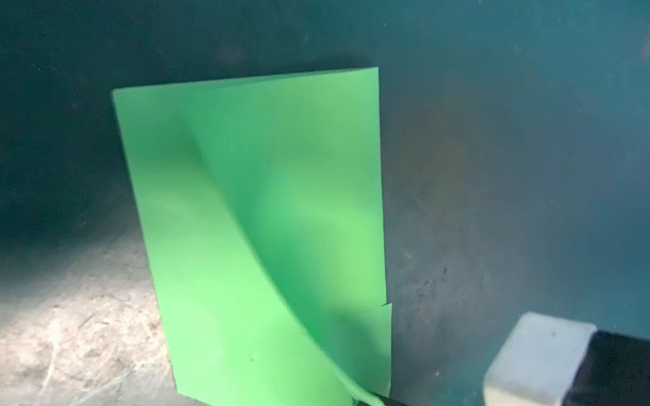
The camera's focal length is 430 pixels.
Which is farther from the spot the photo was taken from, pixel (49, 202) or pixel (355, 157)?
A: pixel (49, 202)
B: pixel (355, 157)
B: pixel (355, 157)

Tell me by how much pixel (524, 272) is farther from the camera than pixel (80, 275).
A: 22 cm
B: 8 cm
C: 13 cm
C: 13 cm

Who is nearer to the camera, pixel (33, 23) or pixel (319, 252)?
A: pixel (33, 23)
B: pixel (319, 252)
A: pixel (33, 23)

